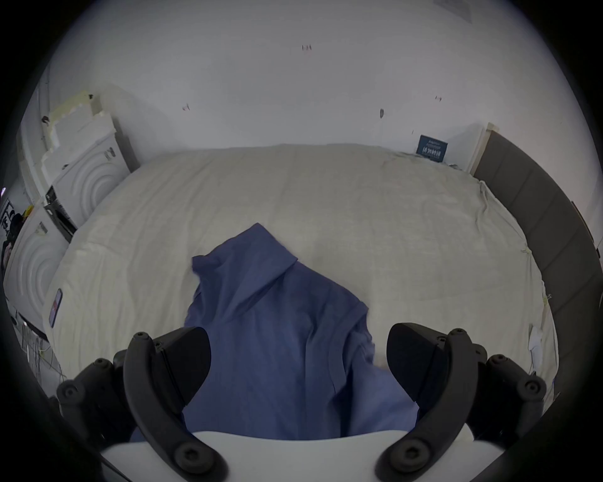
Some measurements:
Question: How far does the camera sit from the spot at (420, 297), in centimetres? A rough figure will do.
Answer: 27 centimetres or so.

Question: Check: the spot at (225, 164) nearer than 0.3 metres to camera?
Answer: No

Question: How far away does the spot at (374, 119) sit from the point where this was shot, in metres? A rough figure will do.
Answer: Maybe 0.64 metres.

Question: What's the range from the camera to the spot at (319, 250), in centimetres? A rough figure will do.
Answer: I'd say 34 centimetres.

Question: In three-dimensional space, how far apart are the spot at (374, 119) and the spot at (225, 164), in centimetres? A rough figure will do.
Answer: About 68 centimetres apart.

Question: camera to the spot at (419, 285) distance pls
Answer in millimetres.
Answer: Looks like 283 millimetres.

